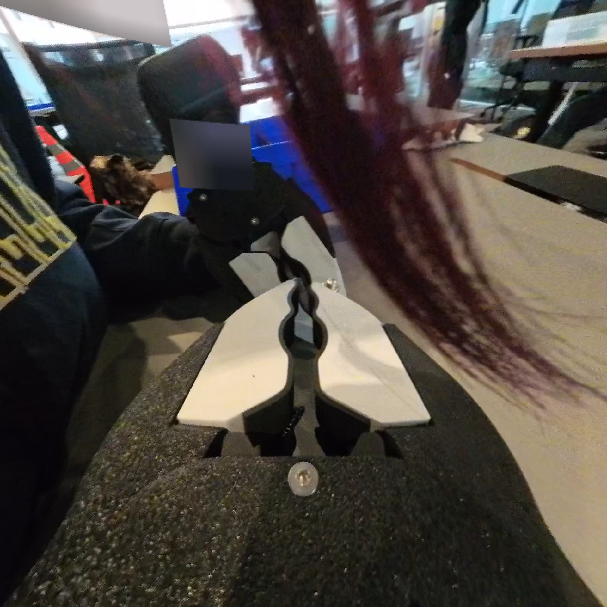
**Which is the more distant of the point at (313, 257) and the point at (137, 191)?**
The point at (137, 191)

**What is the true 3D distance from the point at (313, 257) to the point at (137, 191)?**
110.7 cm

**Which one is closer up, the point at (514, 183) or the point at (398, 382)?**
The point at (398, 382)

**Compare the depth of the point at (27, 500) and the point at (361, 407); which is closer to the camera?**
The point at (361, 407)

